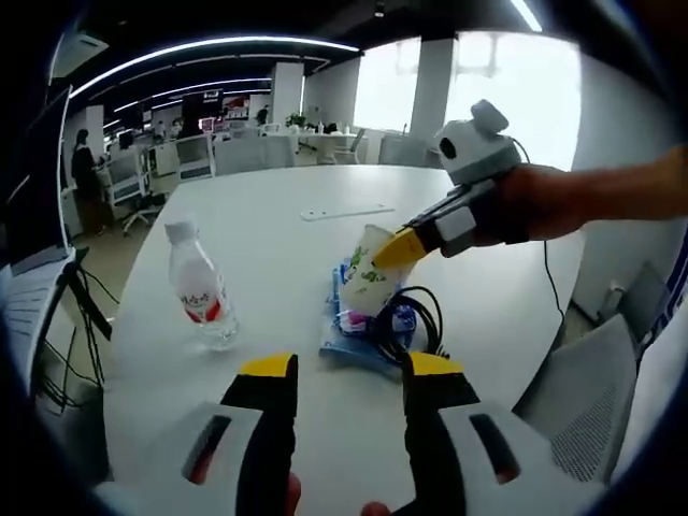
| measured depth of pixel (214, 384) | 7.9 inches |
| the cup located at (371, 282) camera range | 8.5 inches |
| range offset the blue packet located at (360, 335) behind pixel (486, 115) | 5.0 inches |
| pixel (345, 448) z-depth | 6.6 inches |
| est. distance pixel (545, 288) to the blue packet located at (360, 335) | 20.3 inches |
